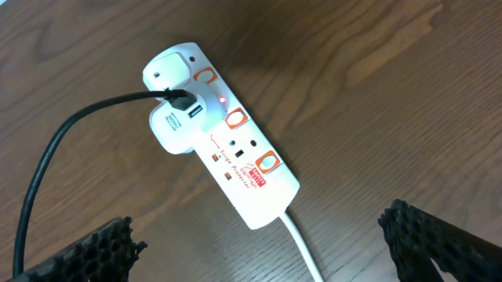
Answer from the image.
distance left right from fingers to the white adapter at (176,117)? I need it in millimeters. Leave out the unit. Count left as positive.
65
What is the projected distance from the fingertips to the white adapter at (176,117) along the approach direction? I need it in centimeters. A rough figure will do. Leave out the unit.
14
